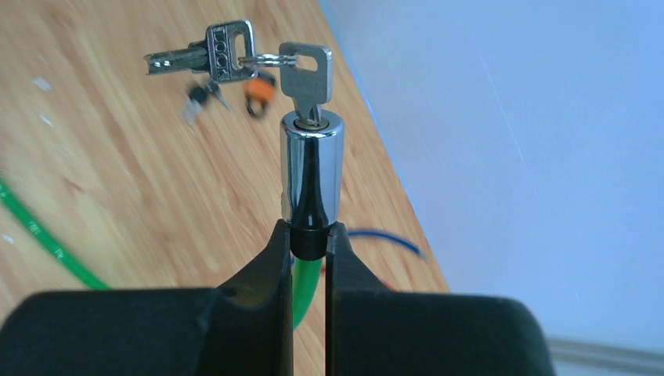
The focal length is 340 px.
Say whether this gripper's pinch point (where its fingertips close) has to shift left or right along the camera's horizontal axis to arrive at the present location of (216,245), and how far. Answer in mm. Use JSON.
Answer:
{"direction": "left", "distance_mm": 141}

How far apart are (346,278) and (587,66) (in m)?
0.505

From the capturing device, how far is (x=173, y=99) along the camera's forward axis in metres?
0.444

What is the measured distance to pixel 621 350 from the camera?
52.5cm

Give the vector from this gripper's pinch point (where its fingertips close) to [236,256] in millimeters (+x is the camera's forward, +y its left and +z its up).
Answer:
(302, 119, -75)

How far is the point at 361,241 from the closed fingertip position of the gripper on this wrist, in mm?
456

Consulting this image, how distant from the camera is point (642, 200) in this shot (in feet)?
1.450

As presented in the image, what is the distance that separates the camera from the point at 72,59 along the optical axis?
38.2 cm

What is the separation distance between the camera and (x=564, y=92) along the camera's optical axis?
453 millimetres

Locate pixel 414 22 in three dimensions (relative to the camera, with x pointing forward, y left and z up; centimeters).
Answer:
(55.3, -14.1, 27.0)

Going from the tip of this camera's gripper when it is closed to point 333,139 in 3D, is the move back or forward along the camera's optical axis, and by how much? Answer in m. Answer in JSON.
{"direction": "back", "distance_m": 0.038}

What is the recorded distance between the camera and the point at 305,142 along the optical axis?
110mm

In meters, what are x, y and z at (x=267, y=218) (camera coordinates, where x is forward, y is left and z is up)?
(0.493, 0.090, -0.047)

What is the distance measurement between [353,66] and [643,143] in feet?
1.524

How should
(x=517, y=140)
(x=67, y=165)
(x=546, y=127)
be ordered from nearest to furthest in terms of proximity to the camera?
(x=67, y=165)
(x=546, y=127)
(x=517, y=140)

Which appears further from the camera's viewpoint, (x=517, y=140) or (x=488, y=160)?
(x=488, y=160)

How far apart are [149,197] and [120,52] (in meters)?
0.185

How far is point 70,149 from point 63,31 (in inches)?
5.51

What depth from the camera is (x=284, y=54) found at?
107 millimetres

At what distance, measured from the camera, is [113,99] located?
0.399 m

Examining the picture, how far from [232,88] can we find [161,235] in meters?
0.234

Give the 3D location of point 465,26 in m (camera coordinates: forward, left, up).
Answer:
(0.505, -0.206, 0.241)

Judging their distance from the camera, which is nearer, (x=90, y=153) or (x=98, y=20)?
(x=90, y=153)

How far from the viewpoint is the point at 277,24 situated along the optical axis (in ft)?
1.906

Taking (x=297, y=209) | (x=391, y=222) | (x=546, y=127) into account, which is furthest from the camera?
(x=391, y=222)

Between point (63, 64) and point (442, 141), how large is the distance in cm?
55.4
